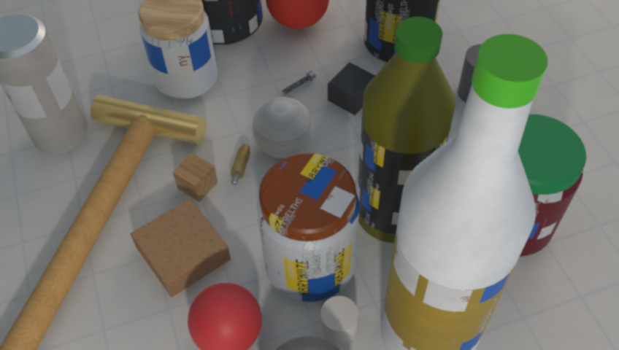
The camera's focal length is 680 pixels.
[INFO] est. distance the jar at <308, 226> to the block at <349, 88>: 228 millimetres.
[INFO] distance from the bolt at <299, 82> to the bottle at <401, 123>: 246 millimetres.
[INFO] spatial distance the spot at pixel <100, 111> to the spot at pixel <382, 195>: 296 millimetres.
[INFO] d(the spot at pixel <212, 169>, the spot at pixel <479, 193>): 317 millimetres.
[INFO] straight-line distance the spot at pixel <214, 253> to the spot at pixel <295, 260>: 90 millimetres.
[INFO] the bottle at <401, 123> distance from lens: 469 millimetres.
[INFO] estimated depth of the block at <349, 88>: 664 millimetres.
